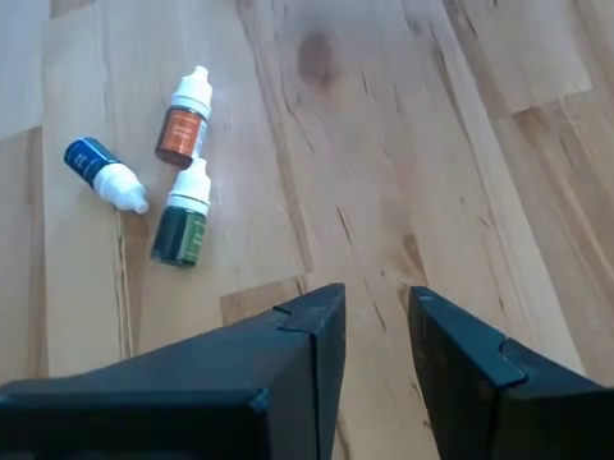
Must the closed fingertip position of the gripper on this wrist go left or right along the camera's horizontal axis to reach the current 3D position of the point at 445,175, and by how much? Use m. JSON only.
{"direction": "right", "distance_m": 0.039}

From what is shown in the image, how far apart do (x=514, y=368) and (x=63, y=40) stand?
29.0 centimetres

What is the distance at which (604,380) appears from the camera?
0.451 feet

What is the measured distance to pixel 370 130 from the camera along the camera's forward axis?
18.6 cm

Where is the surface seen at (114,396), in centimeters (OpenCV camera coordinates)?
(-1.7, 1.5, 3.7)

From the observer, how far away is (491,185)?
0.165 meters

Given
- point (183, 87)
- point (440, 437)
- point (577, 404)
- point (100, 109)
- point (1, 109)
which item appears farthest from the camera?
point (1, 109)

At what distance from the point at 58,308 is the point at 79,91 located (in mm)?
119

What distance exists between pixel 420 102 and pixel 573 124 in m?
0.064

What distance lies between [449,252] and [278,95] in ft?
0.363

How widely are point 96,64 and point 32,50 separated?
4.9 cm

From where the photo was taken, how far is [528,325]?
0.488ft

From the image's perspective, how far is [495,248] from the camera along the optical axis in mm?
159

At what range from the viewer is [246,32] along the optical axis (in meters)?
0.218

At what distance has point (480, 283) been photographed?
0.157m

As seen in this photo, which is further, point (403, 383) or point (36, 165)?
point (36, 165)

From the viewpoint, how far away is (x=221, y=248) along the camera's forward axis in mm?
192

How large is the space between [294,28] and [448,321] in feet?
0.592

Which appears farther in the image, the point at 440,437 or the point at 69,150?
the point at 69,150

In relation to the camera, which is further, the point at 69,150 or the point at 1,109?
the point at 1,109

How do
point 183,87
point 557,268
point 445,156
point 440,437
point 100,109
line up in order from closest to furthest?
point 440,437 → point 557,268 → point 445,156 → point 183,87 → point 100,109

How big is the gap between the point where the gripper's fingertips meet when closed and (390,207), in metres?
0.075

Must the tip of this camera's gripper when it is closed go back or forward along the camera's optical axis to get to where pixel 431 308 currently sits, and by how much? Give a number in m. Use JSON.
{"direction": "back", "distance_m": 0.021}

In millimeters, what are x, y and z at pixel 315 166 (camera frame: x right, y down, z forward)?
(4, -29, 189)

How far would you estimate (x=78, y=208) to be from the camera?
0.720 feet

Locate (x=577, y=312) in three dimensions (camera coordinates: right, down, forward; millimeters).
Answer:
(100, 31, 145)

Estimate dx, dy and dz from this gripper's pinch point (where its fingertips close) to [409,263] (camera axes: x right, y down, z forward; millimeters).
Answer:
(22, -5, 59)
